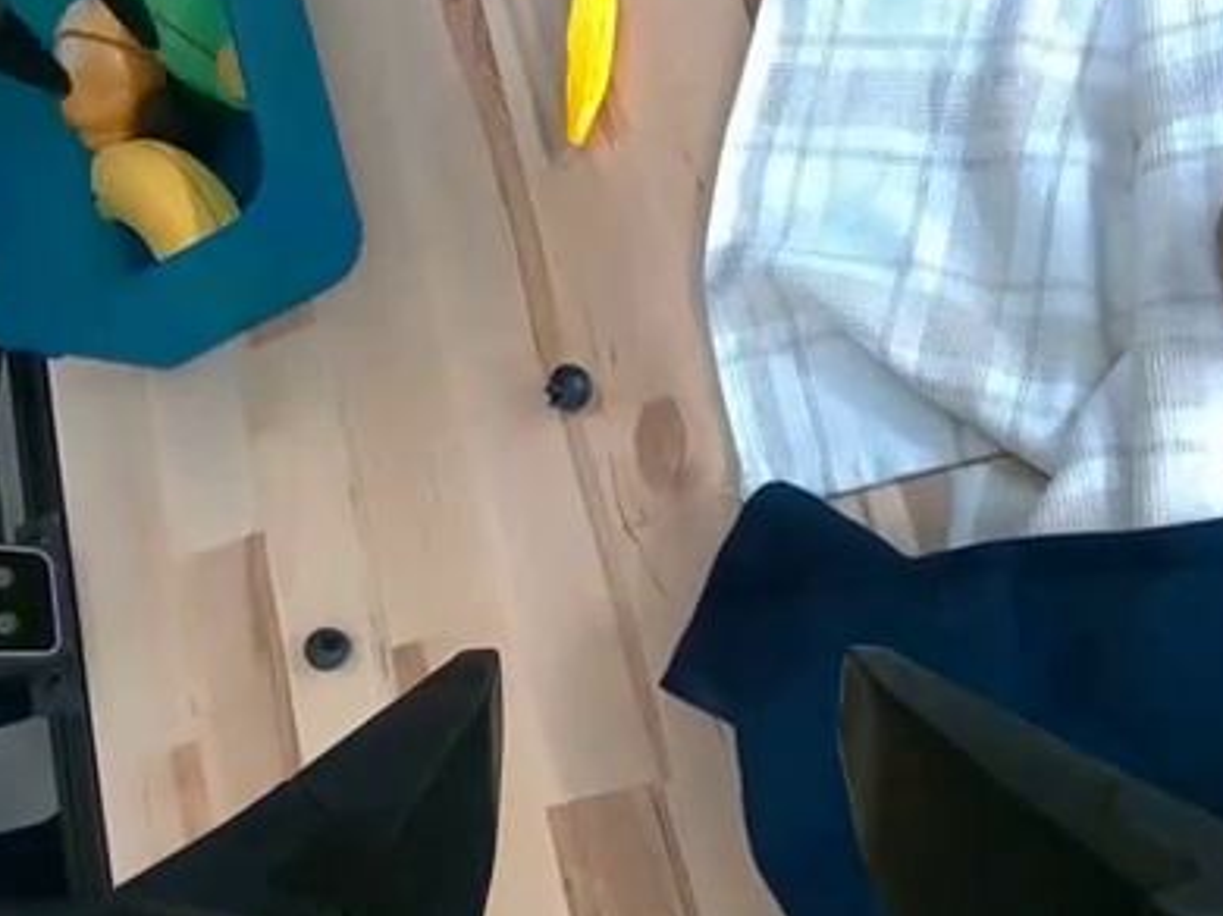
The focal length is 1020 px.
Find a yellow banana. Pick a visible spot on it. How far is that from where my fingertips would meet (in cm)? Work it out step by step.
Where the fingertips would meet: pixel (684, 688), depth ≈ 10.9 cm
Yellow banana: pixel (161, 189), depth ≈ 37.2 cm
Ahead = object depth − fingertip depth = 37.2 − 10.9 = 26.3 cm
Right of the fingertips ≈ -16.7 cm
Down from the fingertips ≈ -13.9 cm
Distance = √(ahead² + right² + down²) = √(26.3² + (-16.7)² + (-13.9)²) = 34.1 cm
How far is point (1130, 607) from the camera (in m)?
0.234
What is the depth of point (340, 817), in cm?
6.7
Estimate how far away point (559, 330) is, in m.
0.344
